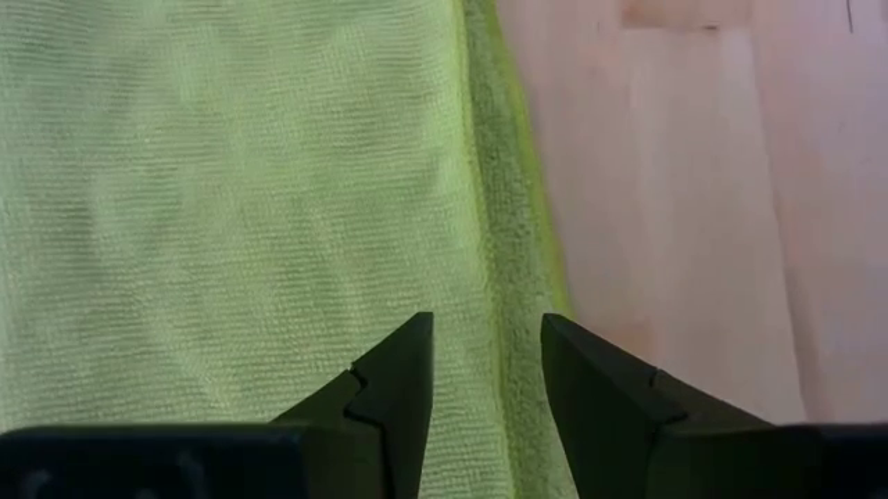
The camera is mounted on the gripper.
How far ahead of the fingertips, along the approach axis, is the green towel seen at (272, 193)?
0.031 m

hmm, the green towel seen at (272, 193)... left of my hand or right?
left

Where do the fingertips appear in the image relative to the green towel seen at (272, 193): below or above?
below

